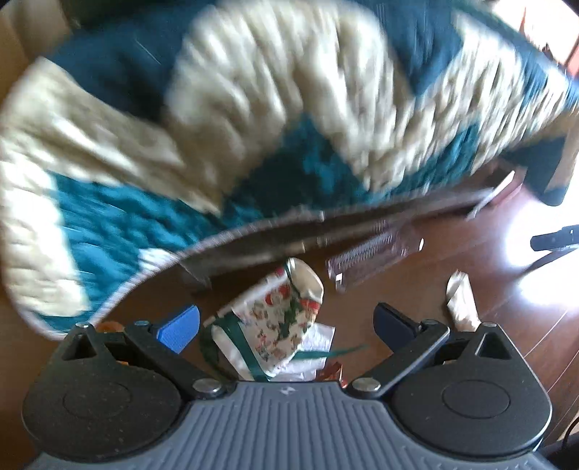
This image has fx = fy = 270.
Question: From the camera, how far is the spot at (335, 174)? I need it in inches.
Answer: Its depth is about 6.9 in.

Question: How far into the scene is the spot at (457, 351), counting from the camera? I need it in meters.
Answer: Somewhere near 0.072 m.

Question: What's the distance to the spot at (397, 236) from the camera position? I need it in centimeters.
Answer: I'd estimate 46.8 cm.

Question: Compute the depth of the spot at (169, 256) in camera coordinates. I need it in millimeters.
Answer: It's roughly 215 mm from the lens.

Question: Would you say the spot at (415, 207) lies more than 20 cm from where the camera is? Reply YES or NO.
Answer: YES

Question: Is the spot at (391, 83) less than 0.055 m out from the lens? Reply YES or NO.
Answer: NO

